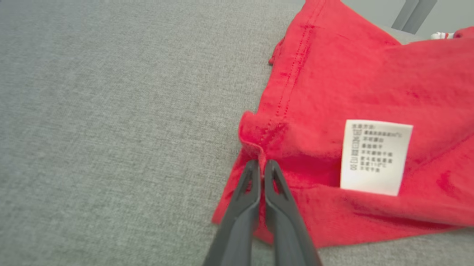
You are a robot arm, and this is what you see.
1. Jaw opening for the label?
1.1 in
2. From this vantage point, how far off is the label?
3.9 in
